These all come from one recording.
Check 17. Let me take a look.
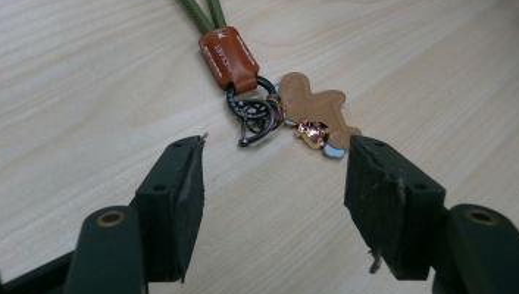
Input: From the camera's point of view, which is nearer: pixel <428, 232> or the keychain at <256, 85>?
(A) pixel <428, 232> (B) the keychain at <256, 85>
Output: A
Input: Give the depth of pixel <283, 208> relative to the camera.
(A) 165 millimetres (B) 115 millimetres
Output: A
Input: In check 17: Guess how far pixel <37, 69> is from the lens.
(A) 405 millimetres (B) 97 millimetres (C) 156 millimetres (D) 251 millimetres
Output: C
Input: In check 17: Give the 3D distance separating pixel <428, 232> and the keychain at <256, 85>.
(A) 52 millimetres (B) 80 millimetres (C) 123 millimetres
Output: C
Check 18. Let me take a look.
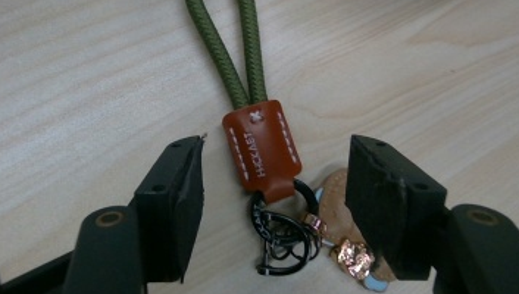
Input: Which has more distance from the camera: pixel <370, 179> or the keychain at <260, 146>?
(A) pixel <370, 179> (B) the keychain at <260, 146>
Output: B
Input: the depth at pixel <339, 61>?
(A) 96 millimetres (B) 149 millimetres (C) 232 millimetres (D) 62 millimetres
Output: B
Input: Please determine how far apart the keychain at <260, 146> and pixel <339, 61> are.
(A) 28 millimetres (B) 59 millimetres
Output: B
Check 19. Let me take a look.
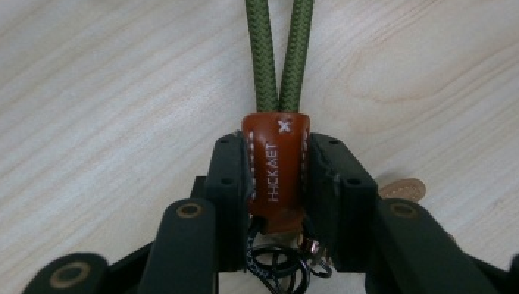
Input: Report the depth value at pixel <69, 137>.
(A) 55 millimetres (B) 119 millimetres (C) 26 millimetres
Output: B
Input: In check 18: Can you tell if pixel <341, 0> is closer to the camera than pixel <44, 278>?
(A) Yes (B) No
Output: B
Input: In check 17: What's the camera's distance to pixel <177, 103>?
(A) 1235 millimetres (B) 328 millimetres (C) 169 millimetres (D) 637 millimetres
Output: C
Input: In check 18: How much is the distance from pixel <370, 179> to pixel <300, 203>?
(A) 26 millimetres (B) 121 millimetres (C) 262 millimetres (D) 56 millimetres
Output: D
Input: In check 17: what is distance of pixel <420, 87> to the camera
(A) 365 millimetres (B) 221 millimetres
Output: B
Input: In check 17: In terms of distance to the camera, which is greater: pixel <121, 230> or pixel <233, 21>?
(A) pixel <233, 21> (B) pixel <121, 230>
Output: A
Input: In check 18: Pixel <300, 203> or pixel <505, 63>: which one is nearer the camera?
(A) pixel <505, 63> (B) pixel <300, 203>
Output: B
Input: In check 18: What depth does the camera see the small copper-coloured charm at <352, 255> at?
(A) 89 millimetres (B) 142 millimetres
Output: B
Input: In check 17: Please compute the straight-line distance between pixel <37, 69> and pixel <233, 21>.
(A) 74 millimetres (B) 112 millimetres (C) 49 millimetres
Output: B
